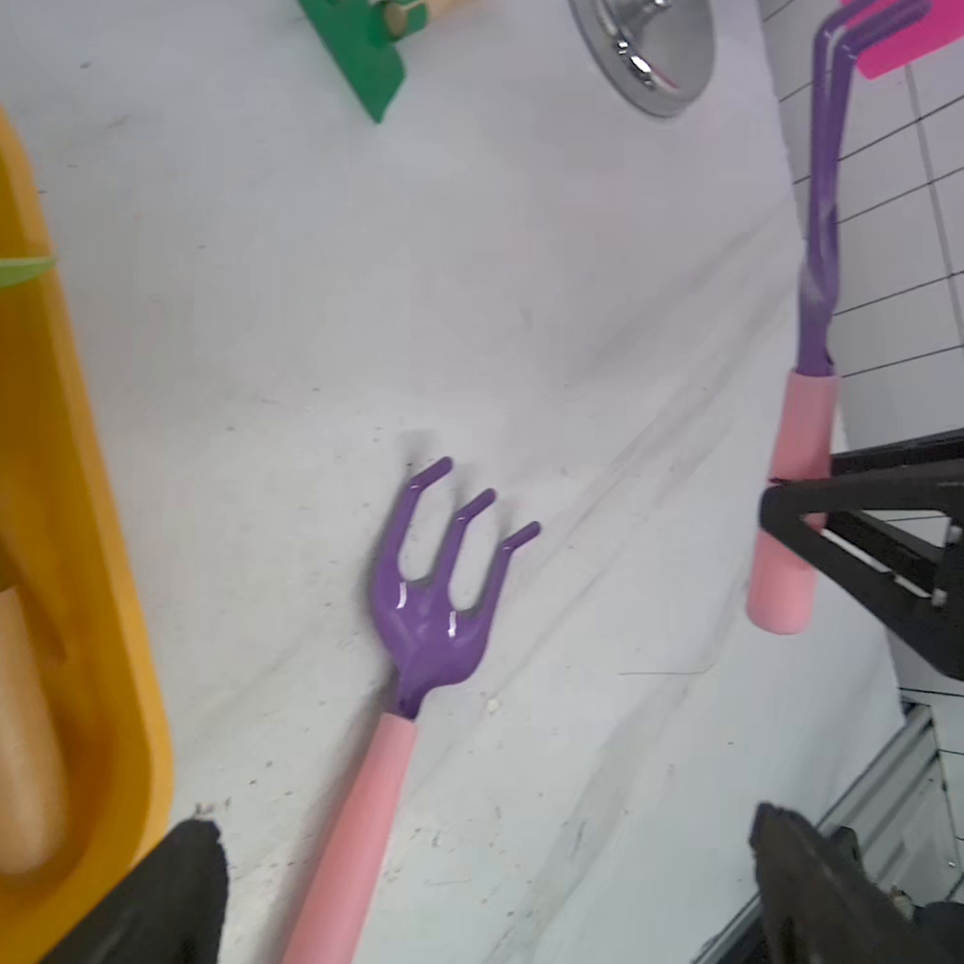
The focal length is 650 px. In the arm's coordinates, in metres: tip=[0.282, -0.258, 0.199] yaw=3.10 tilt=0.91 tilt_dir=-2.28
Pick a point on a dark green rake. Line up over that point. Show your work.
Dark green rake: at (358, 24)
Spot straight below the gripper: (157, 704)
Error right in the picture ≈ 0.056 m
Error up in the picture ≈ 0.283 m
Picture right, in the arm's axes = (cos(yaw), sin(yaw)) = (cos(3.10), sin(3.10)) = (-0.999, 0.042)
Picture up, in the arm's axes = (-sin(yaw), cos(yaw)) = (-0.042, -0.999)
Move = error right · picture right + error up · picture up = 0.056 · (-0.999, 0.042) + 0.283 · (-0.042, -0.999) = (-0.068, -0.280) m
New position = tip + move = (0.282, -0.258) + (-0.068, -0.280) = (0.214, -0.538) m
Length of the move = √((-0.068)² + (-0.280)²) = 0.288 m
Lined up to begin with (within 0.02 m)? 0.288 ≥ 0.02, so no
